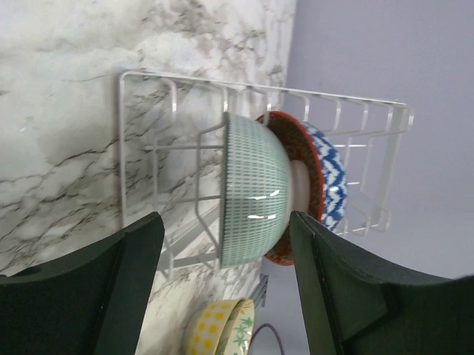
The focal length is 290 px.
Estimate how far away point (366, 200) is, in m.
0.64
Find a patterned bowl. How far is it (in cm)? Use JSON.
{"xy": [305, 143], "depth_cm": 18.4}
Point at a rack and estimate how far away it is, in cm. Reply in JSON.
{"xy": [359, 122], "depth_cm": 62.3}
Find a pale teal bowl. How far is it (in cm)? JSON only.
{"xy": [255, 203], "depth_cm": 16.5}
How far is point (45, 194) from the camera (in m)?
0.16
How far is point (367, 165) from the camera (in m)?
0.62
